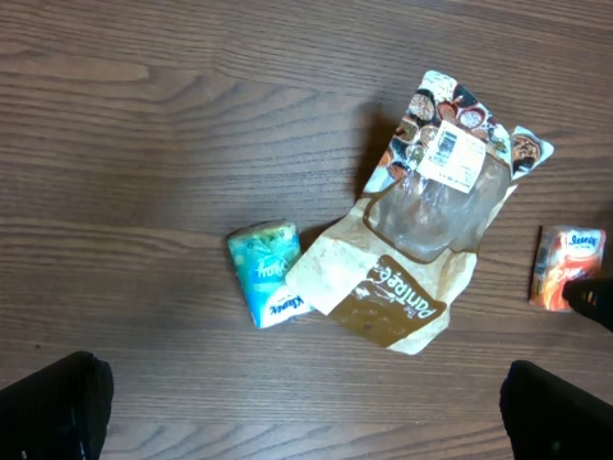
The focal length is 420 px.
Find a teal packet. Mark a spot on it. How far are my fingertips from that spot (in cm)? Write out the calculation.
Where the fingertips would meet: pixel (299, 378), depth ≈ 9.5 cm
Teal packet: pixel (266, 249), depth ≈ 31.0 cm
Ahead = object depth − fingertip depth = 31.0 − 9.5 = 21.5 cm
Right of the fingertips ≈ -2.7 cm
Down from the fingertips ≈ -2.0 cm
Total distance = √(ahead² + right² + down²) = √(21.5² + (-2.7)² + (-2.0)²) = 21.8 cm
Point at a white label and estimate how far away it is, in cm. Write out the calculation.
Position in the image: (450, 165)
Edge pixels: (442, 182), (466, 133)
Span in pixels = √((466 − 442)² + (182 − 133)²) = 55 px
Real span ≈ 3.8 cm
Distance from the camera = focal length × real span ÷ span in pixels = 420 × 3.8 ÷ 55 = 29.0 cm
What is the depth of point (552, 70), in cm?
37.0
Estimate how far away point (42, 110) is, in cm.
30.1
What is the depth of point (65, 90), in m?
0.302
